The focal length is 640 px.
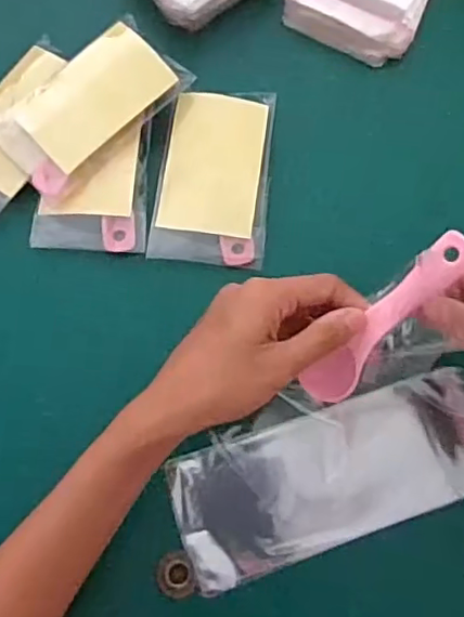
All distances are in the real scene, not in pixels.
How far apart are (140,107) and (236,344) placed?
17.6cm

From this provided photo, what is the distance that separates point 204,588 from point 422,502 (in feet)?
0.429

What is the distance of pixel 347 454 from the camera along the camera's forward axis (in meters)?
0.381

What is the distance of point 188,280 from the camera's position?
399 millimetres

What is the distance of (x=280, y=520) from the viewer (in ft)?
1.221

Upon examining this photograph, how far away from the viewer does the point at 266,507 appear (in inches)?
14.69

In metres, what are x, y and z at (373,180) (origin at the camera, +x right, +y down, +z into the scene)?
(0.097, -0.090, 0.438)

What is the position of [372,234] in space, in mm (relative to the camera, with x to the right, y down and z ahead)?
(95, -52, 434)

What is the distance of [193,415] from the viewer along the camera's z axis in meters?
0.302

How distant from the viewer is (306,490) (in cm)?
37.7

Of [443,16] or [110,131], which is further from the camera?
[443,16]

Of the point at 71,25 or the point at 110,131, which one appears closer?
the point at 110,131

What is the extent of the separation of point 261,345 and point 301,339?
0.071 feet

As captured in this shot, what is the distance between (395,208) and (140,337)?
0.192m

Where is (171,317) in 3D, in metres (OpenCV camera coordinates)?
(-0.038, 0.004, 0.402)

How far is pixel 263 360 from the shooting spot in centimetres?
31.1

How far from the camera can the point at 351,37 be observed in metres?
0.422

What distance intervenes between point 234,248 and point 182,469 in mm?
135

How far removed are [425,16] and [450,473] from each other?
1.015ft

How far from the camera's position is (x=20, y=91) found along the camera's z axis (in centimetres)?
40.3
